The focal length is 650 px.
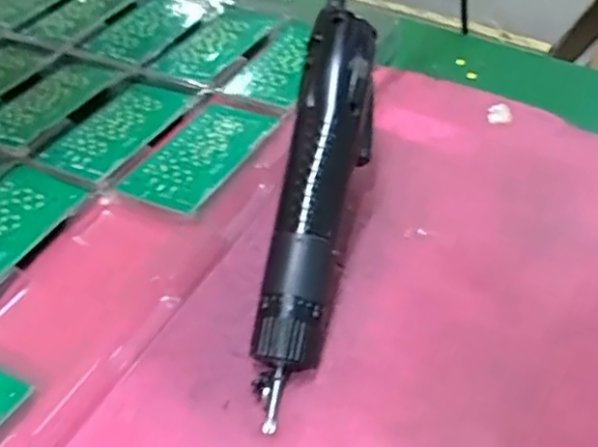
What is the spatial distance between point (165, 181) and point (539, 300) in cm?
23.5

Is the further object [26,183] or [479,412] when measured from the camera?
[26,183]

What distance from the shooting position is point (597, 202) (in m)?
0.40

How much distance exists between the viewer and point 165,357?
0.33 metres

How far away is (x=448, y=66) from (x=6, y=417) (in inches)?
15.78

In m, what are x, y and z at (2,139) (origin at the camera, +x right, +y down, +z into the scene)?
(-0.201, -0.057, 0.455)

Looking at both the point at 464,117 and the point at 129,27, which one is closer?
the point at 464,117

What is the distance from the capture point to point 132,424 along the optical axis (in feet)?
1.01

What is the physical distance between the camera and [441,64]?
1.727 feet

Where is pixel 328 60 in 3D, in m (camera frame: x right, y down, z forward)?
(0.017, -0.089, 0.358)

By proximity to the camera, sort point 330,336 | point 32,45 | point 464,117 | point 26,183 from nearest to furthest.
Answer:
point 330,336 < point 26,183 < point 464,117 < point 32,45

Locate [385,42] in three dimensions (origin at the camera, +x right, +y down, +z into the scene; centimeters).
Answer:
(7.2, -15.0, 54.3)

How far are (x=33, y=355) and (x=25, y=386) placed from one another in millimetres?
17

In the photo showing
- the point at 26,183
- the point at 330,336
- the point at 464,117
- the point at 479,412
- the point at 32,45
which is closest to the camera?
the point at 479,412

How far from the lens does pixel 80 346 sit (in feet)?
1.09

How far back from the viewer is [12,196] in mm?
410

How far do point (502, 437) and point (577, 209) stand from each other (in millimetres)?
168

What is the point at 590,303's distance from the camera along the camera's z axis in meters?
0.35

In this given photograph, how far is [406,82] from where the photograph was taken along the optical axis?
0.49m

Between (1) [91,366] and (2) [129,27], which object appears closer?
(1) [91,366]

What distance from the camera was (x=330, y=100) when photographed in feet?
1.13

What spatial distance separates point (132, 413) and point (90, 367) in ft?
0.11

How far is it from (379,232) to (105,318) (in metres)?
0.16
